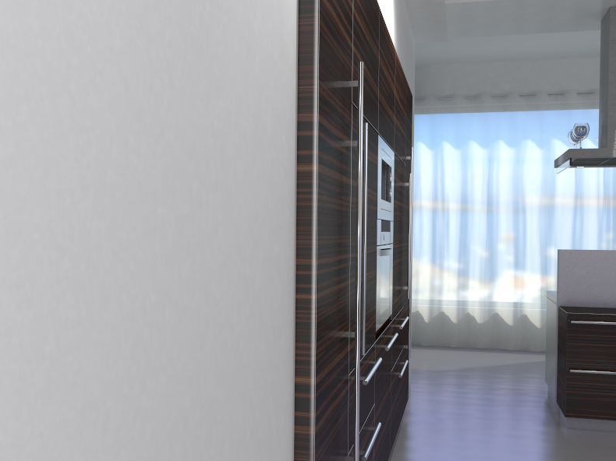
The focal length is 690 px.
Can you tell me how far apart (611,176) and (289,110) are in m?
7.29

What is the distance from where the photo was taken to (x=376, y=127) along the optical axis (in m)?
3.25

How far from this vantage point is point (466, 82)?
8.60 m

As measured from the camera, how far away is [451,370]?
7158 mm

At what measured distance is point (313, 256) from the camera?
6.44 feet

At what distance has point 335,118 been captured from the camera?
222cm

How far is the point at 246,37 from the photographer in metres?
1.51

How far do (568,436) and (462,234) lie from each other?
3.90 m

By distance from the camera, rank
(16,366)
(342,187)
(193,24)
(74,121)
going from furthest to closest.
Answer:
(342,187), (193,24), (74,121), (16,366)

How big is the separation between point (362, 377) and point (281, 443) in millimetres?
974

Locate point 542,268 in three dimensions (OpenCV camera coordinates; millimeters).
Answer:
(2787, 452, 8290)

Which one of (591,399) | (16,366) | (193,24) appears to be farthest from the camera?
(591,399)

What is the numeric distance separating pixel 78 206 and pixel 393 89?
3.34 metres

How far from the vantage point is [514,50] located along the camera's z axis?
7.95 m

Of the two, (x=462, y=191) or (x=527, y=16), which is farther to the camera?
(x=462, y=191)

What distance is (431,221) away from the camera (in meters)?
8.58

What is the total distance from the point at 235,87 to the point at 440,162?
292 inches

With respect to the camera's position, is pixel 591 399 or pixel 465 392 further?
pixel 465 392

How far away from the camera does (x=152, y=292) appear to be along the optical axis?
3.46 feet

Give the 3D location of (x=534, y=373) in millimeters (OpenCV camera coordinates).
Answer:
(2304, 1457, 7058)

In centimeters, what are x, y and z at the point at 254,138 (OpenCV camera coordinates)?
(-12, -21, 157)

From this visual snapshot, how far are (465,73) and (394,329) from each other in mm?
5246

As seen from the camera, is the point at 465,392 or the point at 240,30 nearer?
the point at 240,30
